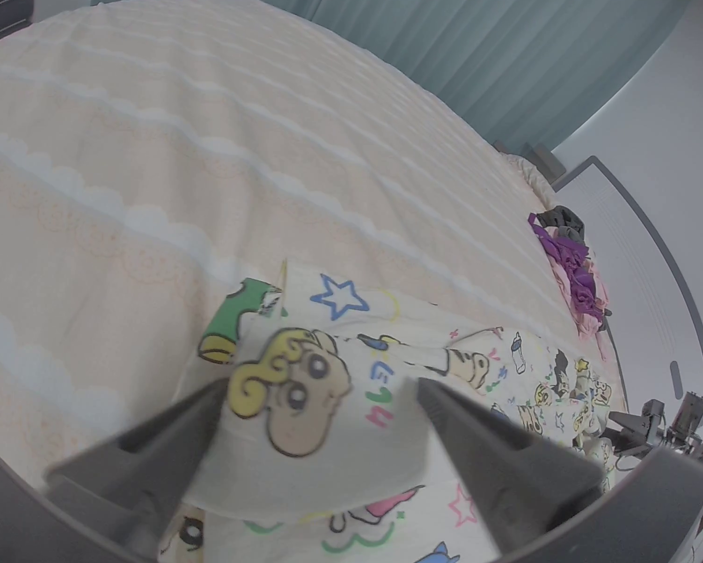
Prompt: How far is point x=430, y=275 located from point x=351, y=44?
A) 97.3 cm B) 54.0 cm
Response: A

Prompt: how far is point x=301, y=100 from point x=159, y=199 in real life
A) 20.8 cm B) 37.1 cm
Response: A

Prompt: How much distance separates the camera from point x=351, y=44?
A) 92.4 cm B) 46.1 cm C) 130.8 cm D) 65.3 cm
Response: D

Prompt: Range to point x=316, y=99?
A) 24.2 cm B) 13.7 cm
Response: A

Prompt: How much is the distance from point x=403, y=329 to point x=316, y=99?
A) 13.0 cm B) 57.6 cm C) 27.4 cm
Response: C

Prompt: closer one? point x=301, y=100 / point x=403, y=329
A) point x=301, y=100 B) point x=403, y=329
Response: B

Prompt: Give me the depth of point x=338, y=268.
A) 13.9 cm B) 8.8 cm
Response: A

